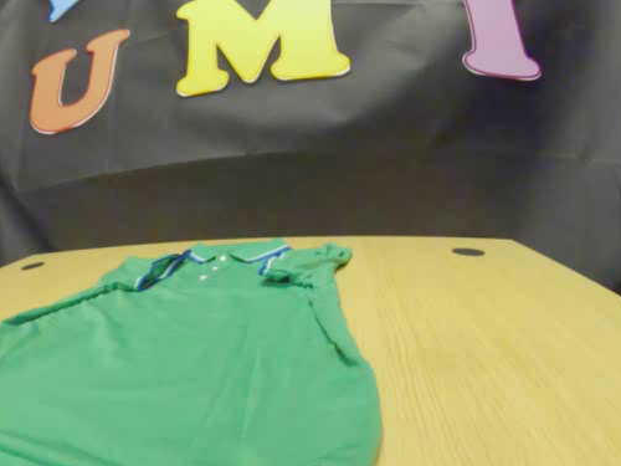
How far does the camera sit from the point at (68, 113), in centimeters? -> Approximately 81.9 centimeters
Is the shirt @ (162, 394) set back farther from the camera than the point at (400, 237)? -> No
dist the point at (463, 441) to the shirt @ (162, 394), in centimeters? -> Approximately 20.0 centimeters
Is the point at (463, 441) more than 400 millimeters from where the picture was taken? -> No
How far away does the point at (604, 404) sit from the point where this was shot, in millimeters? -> Approximately 196 millimeters
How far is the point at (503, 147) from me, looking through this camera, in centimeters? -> Approximately 69.1 centimeters
